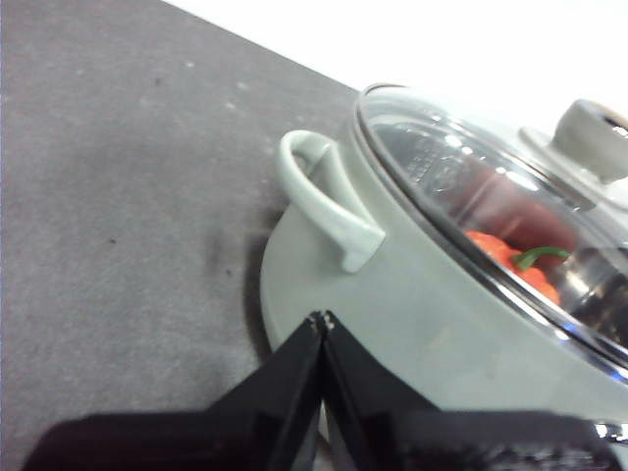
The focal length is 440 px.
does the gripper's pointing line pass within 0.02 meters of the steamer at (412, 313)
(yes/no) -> No
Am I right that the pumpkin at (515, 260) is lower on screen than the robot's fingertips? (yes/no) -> No
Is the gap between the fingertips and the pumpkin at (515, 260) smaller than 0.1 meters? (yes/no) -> No
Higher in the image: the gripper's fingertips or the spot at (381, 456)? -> The gripper's fingertips
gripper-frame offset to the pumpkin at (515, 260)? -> Right by 0.122 meters, then down by 0.043 meters, then forward by 0.156 meters
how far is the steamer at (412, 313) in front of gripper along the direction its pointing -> 0.049 meters
